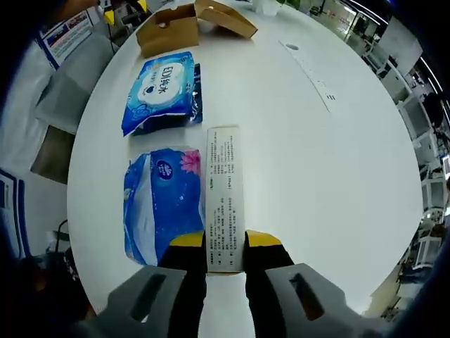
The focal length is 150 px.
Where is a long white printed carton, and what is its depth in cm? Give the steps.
Position in the image: (225, 197)
Endpoints: (205, 199), (243, 199)
Apparent size = 243 - 205 = 38 px
Physical size: about 2.7 cm
Distance = focal length * physical size / apparent size = 150 * 2.7 / 38 = 10.7 cm
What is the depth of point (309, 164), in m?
0.19
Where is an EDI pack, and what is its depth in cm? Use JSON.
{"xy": [163, 88], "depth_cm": 18.6}
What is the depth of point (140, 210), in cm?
12.0
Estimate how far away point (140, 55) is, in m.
0.29
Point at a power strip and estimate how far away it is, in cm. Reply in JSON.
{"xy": [313, 70], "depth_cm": 26.5}
